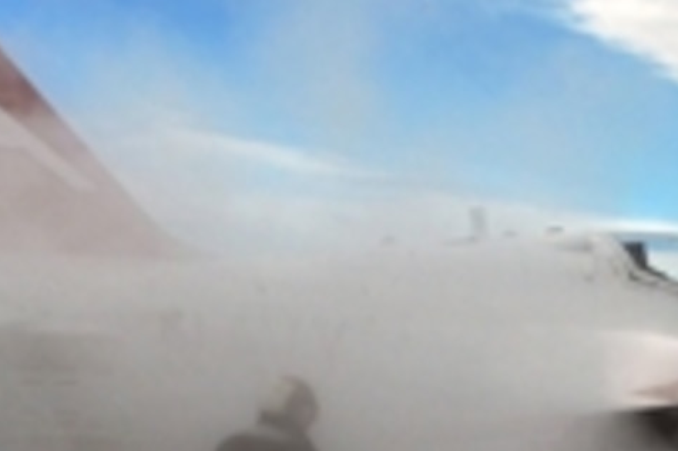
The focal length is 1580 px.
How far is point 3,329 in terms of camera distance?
1934 centimetres

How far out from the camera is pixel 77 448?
1857 cm

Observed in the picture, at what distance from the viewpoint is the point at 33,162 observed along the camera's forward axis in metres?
22.6

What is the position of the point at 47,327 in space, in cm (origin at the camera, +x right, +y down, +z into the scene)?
(-351, 125, 1949)

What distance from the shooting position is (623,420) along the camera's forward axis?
19832 millimetres

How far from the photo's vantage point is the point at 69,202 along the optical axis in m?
22.8

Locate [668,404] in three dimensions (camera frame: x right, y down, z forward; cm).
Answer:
(420, 229, 1987)

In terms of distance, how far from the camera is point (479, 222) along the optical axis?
23242 mm

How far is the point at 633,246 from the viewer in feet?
72.3

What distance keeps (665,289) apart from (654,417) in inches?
101

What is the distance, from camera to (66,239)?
22584 mm

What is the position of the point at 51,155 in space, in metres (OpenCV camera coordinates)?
(-4.03, -0.97, 22.87)

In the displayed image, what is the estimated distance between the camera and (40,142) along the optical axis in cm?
2278
